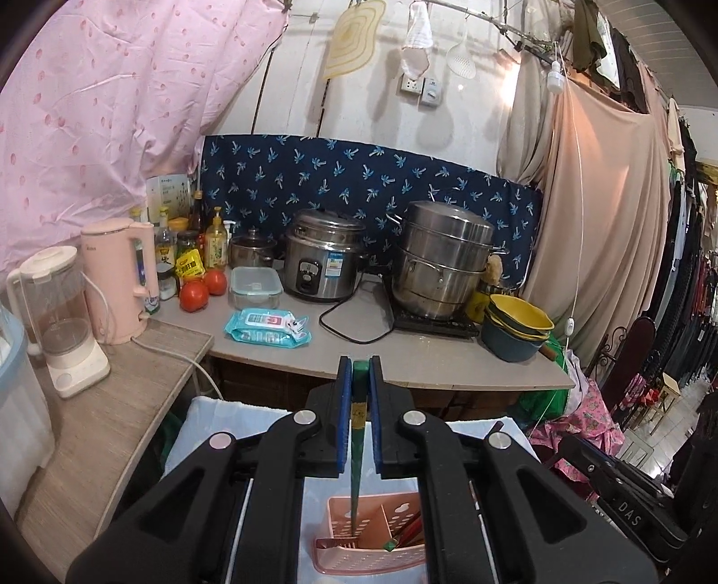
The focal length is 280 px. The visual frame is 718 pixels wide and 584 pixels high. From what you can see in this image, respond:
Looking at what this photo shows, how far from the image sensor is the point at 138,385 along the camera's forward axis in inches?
13.71

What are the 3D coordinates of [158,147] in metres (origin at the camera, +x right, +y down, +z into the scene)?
(-0.662, -0.473, 0.634)

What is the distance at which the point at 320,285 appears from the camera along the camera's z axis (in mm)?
814

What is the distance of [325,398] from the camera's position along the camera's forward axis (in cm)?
8.8

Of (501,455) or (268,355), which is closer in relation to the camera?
(501,455)

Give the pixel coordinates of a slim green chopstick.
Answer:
(358, 454)

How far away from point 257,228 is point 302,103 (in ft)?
1.850

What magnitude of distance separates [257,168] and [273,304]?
23.10 inches

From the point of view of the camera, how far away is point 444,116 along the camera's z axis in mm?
978

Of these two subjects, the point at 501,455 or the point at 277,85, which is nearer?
the point at 501,455

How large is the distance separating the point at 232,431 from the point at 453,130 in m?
1.282

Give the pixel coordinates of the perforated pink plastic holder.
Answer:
(368, 544)

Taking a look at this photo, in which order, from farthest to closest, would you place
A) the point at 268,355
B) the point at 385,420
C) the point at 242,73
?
the point at 242,73, the point at 268,355, the point at 385,420

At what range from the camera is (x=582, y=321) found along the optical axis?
1.027 meters

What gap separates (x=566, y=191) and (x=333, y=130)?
0.996m

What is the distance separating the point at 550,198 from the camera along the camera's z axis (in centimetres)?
88.9

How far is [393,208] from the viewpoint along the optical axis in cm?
101.8

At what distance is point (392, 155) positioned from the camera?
93.6 cm

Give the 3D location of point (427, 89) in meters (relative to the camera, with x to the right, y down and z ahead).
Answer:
(0.281, -0.838, 0.898)
